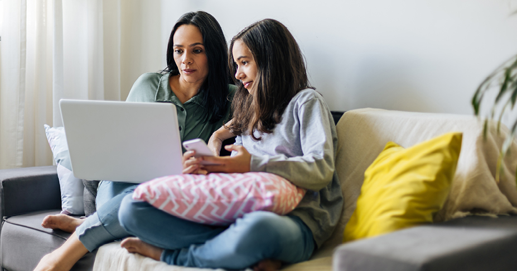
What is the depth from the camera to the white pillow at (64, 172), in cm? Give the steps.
Opposite edges: (58, 127), (75, 215)
Real span across the view ~ 35.5 cm
Span in the image = sqrt((75 - 58)**2 + (215 - 127)**2) = 90 px
Focal length ~ 420 px
Depth = focal length * real span / span in the image = 420 * 35.5 / 90 = 165.7 cm
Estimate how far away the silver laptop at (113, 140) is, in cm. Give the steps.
Opposite edges: (65, 139), (181, 143)
Real span across the view ~ 33.0 cm
Span in the image = sqrt((181 - 65)**2 + (143 - 139)**2) = 116 px
Depth = focal length * real span / span in the image = 420 * 33.0 / 116 = 119.5 cm
